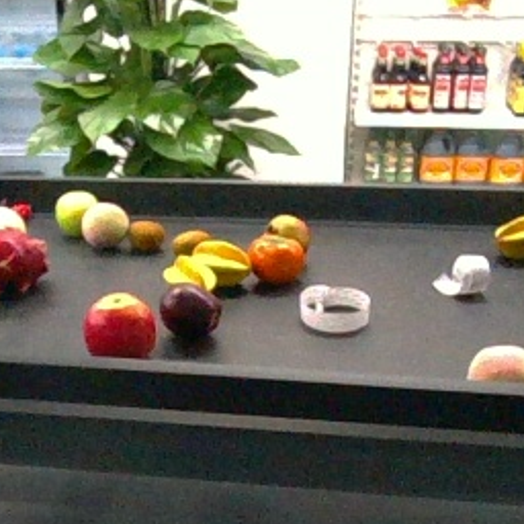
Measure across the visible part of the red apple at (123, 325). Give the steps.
Actual size ~ 9.1 cm
Edge pixels: (84, 325), (154, 325)
Apparent size = 154 - 84 = 70 px
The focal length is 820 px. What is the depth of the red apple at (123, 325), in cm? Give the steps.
Distance = focal length * actual size / apparent size = 820 * 9.1 / 70 = 106.6 cm
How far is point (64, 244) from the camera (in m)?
1.48
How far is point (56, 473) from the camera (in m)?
0.86
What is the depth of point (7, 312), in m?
1.23
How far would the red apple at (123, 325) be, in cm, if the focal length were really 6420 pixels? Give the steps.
Distance = focal length * actual size / apparent size = 6420 * 9.1 / 70 = 834.6 cm
